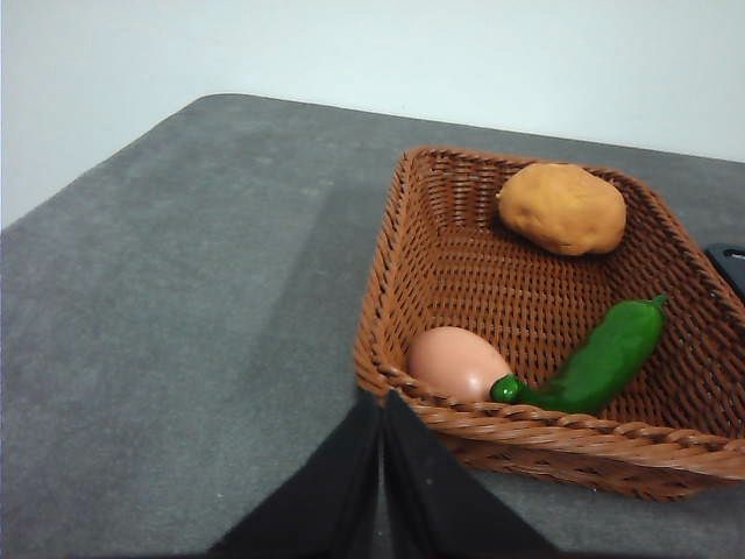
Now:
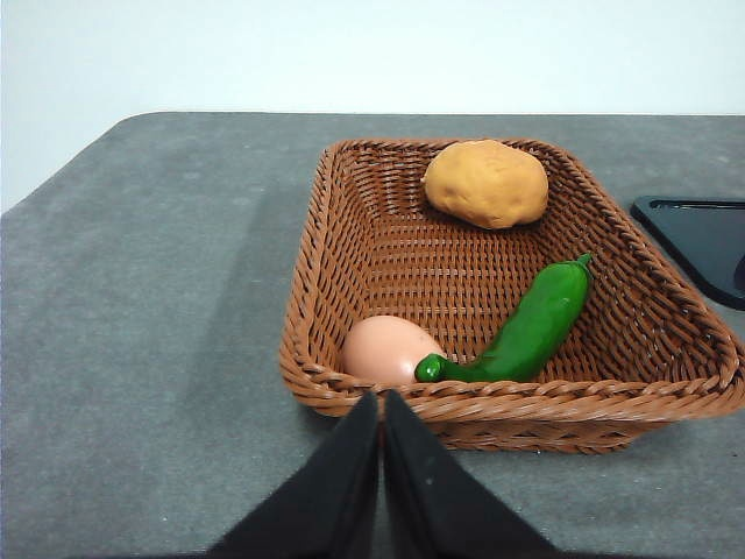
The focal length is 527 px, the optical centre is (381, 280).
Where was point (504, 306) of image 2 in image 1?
[569, 335]
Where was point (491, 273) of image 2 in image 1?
[557, 299]
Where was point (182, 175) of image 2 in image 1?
[255, 158]
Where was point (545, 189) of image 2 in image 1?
[623, 222]
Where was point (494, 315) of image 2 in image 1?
[558, 342]
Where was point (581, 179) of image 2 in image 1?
[663, 218]
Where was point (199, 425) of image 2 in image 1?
[258, 407]
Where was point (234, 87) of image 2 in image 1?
[312, 79]
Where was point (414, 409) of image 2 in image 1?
[487, 428]
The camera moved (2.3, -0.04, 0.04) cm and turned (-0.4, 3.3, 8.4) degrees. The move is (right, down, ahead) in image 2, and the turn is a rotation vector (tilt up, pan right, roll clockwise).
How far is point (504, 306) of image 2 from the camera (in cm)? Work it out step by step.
Same point in image 1: (569, 335)
Lens distortion: small
Corrected for the turn = (569, 335) rotated by (0.4, -3.3, -8.4) degrees = (541, 305)
Shift in x = 541 − 504 = 37 px
Pixels from centre = 541 − 381 = 160 px
Depth = (focal length × move right − pixels from centre × move ahead) / shift = (527 × 2.3 − 160 × 0.04) / 37 = (1212.1 − 6.4) / 37 = 1205.7 / 37 = 32.6 cm
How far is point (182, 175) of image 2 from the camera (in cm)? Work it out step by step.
Same point in image 1: (255, 158)
Lens distortion: small
Corrected for the turn = (255, 158) rotated by (0.4, -3.3, -8.4) degrees = (205, 174)
Shift in x = 205 − 182 = 23 px
Pixels from centre = 205 − 381 = -176 px
Depth = (focal length × move right − pixels from centre × move ahead) / shift = (527 × 2.3 − (-176) × 0.04) / 23 = (1212.1 − (-7.04)) / 23 = 1219.14 / 23 = 53.0 cm
